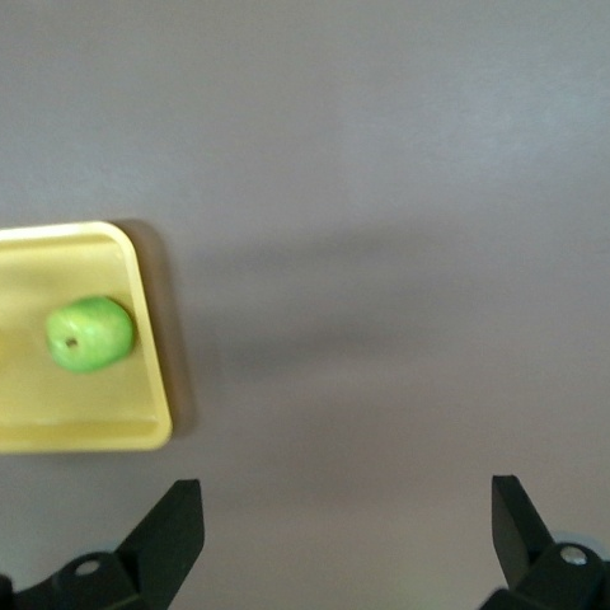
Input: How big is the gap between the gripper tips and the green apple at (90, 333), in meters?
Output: 0.434 m
